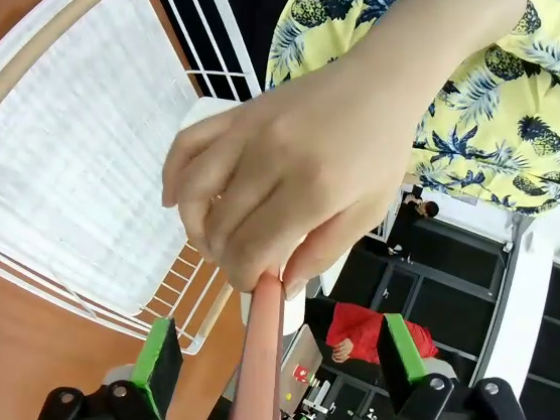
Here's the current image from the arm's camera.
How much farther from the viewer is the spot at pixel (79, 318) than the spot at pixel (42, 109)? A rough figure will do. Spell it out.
one hundred twenty-five millimetres
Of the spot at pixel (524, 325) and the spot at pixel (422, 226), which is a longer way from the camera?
the spot at pixel (422, 226)
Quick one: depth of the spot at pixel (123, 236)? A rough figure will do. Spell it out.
four hundred seventy-seven millimetres
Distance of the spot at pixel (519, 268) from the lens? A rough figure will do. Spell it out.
four thousand one hundred eighteen millimetres
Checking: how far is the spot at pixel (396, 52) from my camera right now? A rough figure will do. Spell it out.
one hundred seventy-eight millimetres
